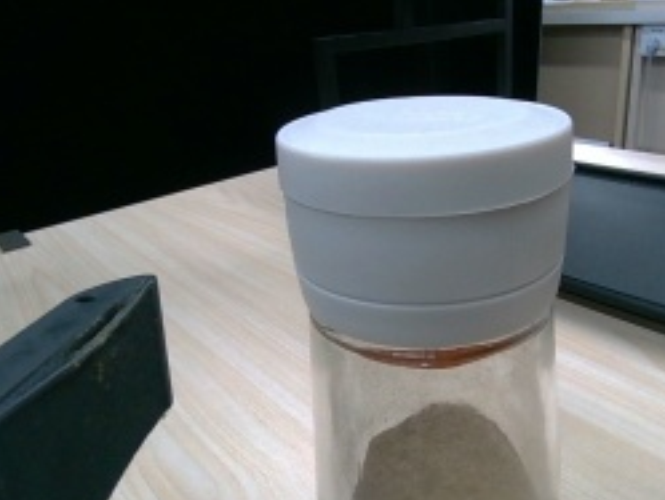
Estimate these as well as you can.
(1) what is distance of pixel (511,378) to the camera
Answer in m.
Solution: Roughly 0.106 meters.
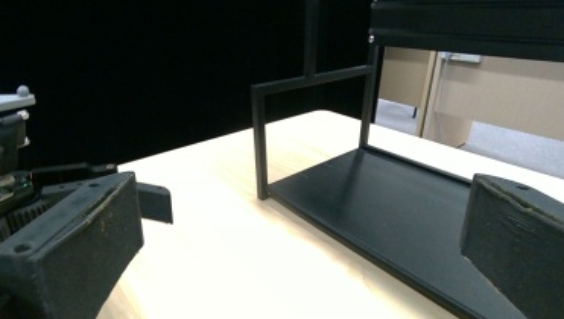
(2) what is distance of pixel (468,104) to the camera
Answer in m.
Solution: Roughly 1.542 meters.
